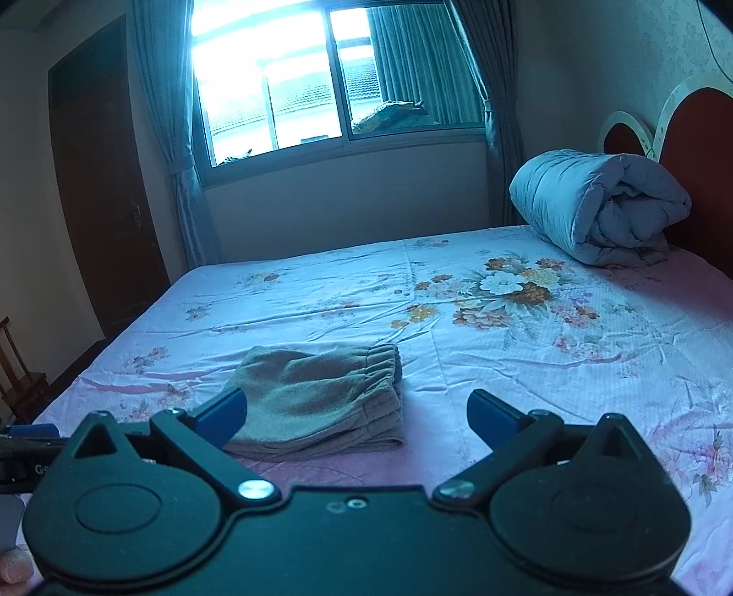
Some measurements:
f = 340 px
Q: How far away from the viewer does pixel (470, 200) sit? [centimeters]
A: about 171.5 cm
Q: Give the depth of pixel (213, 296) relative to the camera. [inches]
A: about 44.5 in
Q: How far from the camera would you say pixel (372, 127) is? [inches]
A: about 71.2 in
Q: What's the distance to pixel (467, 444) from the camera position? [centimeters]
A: about 40.9 cm
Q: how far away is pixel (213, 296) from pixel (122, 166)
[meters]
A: about 1.412 m
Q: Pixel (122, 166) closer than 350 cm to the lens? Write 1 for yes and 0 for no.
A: 1
